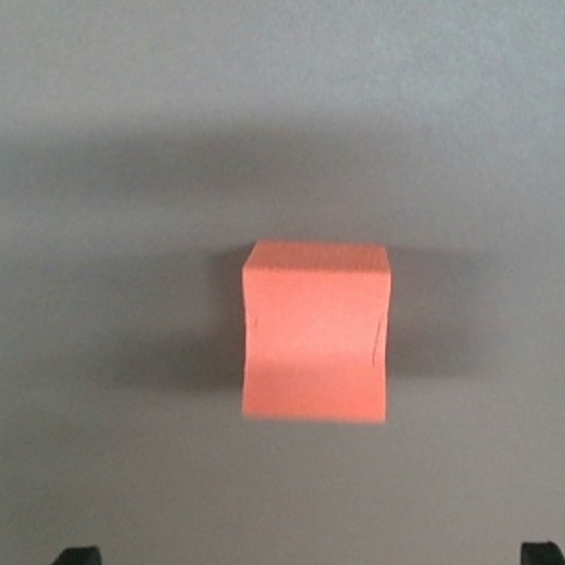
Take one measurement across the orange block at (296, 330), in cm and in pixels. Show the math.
Actual size ≈ 5.8 cm
Edges: (244, 328), (387, 334)
Size in pixels = sqrt((387 - 244)^2 + (334 - 328)^2) = 143 px
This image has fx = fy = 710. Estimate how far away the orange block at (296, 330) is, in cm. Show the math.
Distance from the camera = focal length * actual size / size in pixels = 710 * 5.8 / 143 = 28.8 cm
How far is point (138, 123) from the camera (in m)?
0.32
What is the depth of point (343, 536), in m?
0.38
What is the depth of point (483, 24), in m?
0.31
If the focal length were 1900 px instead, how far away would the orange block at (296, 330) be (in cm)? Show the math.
Distance from the camera = focal length * actual size / size in pixels = 1900 * 5.8 / 143 = 77.1 cm
